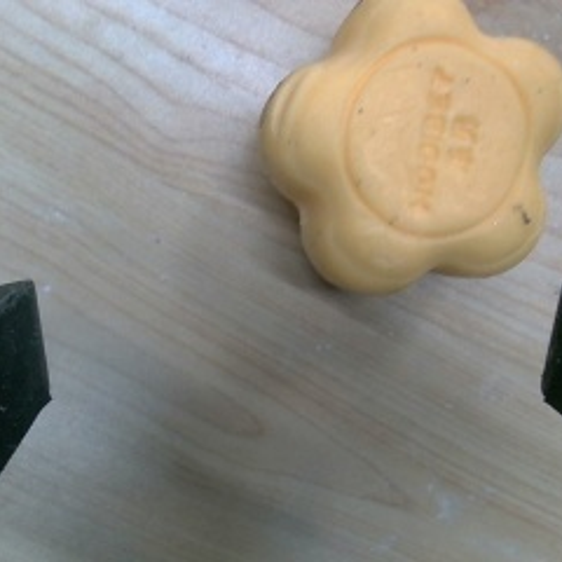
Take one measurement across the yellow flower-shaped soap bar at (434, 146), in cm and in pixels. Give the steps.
Real span ≈ 6.0 cm
Edges: (263, 146), (549, 146)
Span in pixels = 549 - 263 = 286 px
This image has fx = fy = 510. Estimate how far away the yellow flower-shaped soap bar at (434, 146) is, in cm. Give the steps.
Depth = focal length × real span / span in pixels = 510 × 6.0 / 286 = 10.7 cm
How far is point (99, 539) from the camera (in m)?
0.138
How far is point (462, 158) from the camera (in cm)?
10.0
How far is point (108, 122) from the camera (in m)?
0.126
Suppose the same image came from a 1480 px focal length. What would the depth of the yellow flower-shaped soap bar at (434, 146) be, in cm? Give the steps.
Depth = focal length × real span / span in pixels = 1480 × 6.0 / 286 = 31.0 cm
